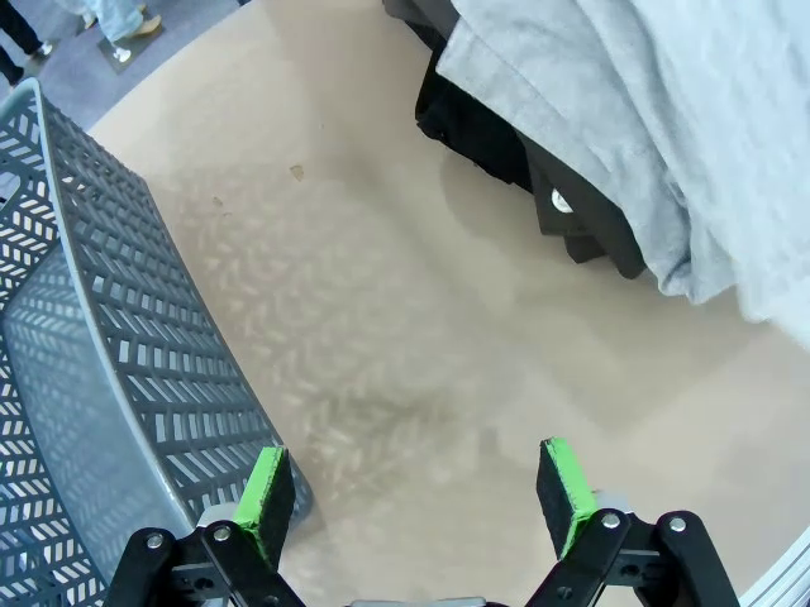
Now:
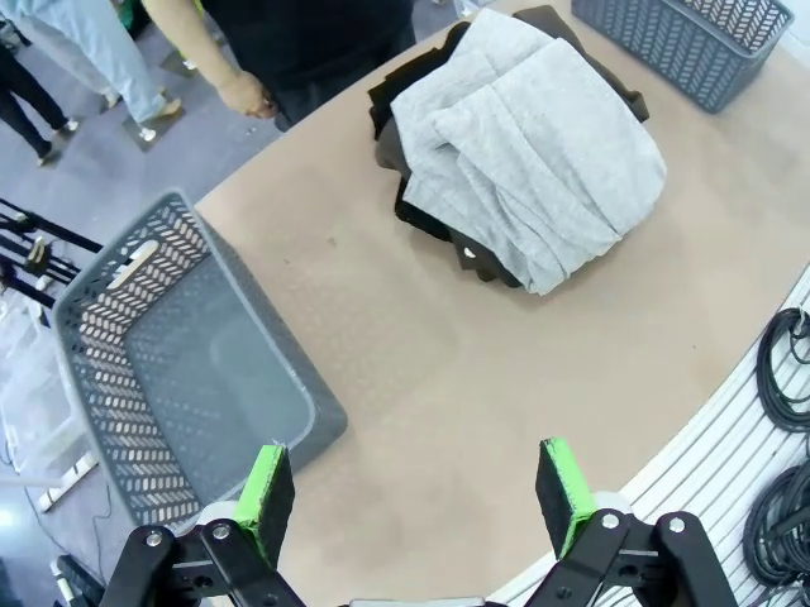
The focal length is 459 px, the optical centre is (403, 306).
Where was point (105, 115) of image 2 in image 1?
[81, 37]
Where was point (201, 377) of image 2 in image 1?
[88, 391]
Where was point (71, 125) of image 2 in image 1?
[45, 49]
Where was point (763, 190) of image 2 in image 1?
out of view
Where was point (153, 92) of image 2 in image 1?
[130, 9]
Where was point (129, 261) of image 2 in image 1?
out of view
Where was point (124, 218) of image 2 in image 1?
hidden
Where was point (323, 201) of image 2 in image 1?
[289, 102]
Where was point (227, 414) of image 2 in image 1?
[123, 456]
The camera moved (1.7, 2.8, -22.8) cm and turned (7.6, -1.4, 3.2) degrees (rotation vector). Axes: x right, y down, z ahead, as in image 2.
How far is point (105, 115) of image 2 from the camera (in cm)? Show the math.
Same point in image 1: (81, 37)
Lens distortion: too large to triangulate
Depth ≈ 205.7 cm
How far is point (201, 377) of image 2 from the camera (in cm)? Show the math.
Same point in image 1: (88, 391)
Lens distortion: too large to triangulate
Depth ≈ 49.9 cm
